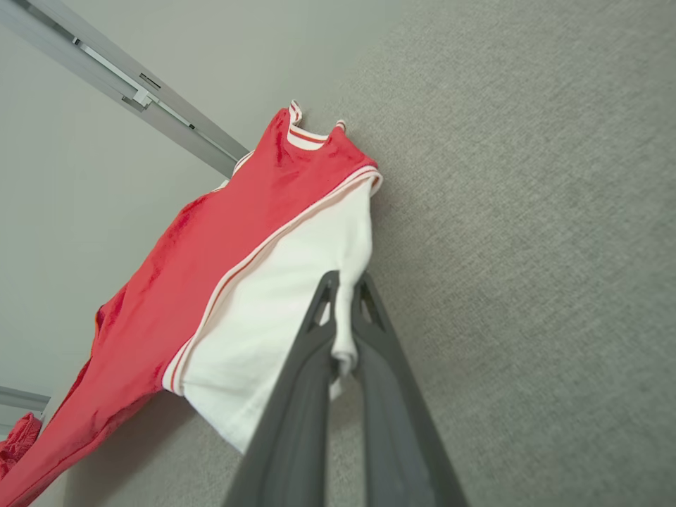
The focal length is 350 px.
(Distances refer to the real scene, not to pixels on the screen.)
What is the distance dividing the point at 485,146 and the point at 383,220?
6.5 cm

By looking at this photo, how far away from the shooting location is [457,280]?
6.18 inches

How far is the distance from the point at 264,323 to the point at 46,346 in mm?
1095

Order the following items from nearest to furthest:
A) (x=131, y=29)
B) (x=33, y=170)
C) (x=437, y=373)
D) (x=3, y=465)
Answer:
(x=437, y=373) < (x=3, y=465) < (x=131, y=29) < (x=33, y=170)

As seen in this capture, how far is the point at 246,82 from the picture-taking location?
0.62 meters

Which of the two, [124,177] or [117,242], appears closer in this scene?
[124,177]

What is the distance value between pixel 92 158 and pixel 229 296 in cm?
63.6

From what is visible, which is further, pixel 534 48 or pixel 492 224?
pixel 534 48

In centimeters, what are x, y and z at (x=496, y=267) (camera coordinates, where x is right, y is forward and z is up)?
(6.7, 14.8, -0.6)

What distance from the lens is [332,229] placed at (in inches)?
6.50

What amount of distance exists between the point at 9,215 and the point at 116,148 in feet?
0.88

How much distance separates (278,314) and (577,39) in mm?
203

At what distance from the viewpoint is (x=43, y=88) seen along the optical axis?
0.54 metres

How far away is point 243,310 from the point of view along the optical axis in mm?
173

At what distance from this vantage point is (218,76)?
602 millimetres

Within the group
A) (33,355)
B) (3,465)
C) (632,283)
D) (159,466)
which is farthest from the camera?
(33,355)

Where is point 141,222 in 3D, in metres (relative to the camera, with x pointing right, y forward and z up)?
(-0.428, 0.745, 0.067)

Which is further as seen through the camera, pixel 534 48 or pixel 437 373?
pixel 534 48

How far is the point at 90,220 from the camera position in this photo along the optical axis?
712mm

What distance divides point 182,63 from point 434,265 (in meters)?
0.61

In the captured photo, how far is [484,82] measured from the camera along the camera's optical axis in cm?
20.2

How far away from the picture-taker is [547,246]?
0.457 feet

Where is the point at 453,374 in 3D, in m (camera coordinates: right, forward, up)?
(0.047, 0.141, -0.049)
